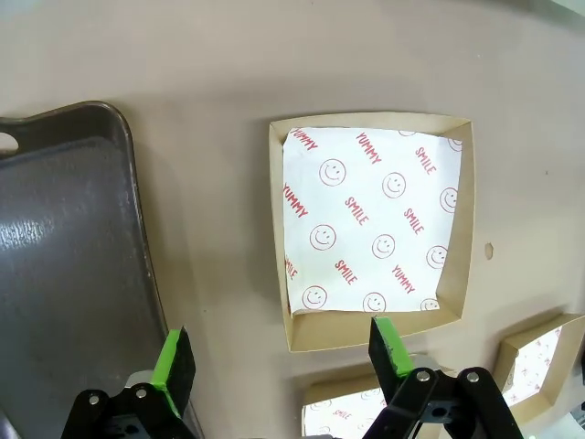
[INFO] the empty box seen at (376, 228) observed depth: 22.7 centimetres
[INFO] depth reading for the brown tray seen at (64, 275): 20.7 centimetres
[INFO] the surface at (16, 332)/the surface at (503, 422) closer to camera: The surface at (503, 422)
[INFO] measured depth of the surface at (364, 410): 25.1 centimetres
